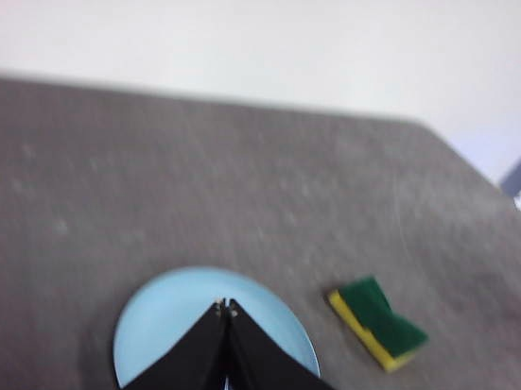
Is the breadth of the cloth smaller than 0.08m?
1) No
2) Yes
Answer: 2
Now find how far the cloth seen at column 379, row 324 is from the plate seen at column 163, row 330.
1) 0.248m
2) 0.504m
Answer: 1
